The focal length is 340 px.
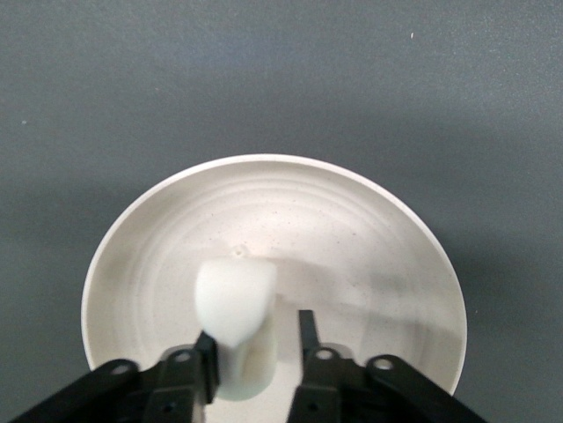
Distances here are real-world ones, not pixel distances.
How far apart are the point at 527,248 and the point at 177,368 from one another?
0.599 feet

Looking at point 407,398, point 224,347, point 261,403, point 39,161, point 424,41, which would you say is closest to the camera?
point 407,398

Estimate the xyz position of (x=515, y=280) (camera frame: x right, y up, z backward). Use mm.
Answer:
(127, -36, -186)

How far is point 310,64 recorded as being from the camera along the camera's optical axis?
0.542 feet

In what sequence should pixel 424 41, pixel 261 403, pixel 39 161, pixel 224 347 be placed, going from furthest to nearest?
pixel 261 403 → pixel 39 161 → pixel 424 41 → pixel 224 347

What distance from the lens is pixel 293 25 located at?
16.1 centimetres

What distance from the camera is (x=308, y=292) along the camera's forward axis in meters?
0.19

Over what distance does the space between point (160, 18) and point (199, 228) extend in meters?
0.10

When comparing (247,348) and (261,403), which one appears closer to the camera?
(247,348)

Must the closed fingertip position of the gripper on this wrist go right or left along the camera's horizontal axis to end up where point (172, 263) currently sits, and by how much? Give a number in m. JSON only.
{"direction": "left", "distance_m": 0.051}

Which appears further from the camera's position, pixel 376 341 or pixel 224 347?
pixel 376 341

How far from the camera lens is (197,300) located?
143 mm

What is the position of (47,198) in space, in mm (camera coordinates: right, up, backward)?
(-133, 9, -190)

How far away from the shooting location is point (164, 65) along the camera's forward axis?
0.555ft

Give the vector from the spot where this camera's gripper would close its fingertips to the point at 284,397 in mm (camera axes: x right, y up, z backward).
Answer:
(11, -48, -42)

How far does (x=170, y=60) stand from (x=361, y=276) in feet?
0.49

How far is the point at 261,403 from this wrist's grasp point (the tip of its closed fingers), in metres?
0.07

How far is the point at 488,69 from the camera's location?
6.34 inches

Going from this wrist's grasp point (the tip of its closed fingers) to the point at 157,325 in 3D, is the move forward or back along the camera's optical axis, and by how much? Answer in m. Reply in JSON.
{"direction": "forward", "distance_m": 0.031}

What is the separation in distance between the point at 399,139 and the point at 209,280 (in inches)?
4.51

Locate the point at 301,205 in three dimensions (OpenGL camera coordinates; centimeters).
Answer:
(0.9, 0.5, -17.6)

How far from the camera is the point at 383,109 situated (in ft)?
0.55

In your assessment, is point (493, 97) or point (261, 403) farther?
point (261, 403)

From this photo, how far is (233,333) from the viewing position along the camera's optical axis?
13.5 centimetres

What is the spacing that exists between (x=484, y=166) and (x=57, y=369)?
0.926 ft

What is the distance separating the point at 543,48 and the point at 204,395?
0.21 metres

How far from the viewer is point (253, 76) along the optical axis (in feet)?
0.55
